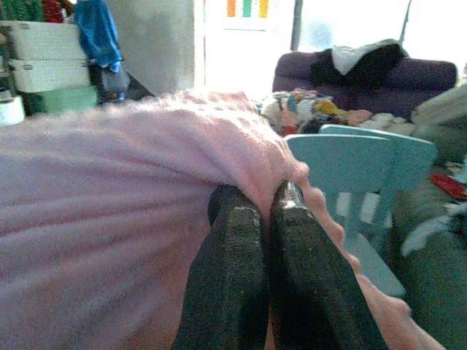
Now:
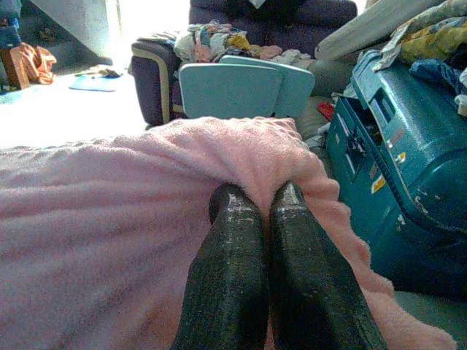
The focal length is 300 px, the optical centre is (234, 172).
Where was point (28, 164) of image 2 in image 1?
out of view
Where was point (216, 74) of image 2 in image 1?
[321, 144]
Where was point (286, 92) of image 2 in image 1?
[400, 164]
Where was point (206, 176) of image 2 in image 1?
moved
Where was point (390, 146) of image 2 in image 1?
out of view
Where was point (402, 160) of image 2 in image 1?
out of view
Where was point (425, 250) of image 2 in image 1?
out of view
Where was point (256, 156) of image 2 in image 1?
moved
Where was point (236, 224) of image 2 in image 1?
on the gripper
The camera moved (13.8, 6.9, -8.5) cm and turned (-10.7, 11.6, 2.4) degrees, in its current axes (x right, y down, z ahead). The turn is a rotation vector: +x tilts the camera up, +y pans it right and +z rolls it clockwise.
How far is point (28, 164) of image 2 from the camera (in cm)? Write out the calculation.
Same point in image 1: out of view, so can't triangulate
Estimated depth: about 12.5 cm
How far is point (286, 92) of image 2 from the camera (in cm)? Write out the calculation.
Same point in image 1: (400, 164)
Lens distortion: small
With the camera's turn undone = (400, 164) rotated by (10.7, -11.6, -2.4) degrees = (329, 105)
Disparity in x = 329 - 286 = 43 px
Pixels from centre = 329 - 234 = 95 px
Depth = (focal length * move right - pixels from centre * move ahead) / disparity = (300 * 13.8 - 95 * (-8.5)) / 43 = (4140 - (-807.5)) / 43 = 4947.5 / 43 = 115.1 cm
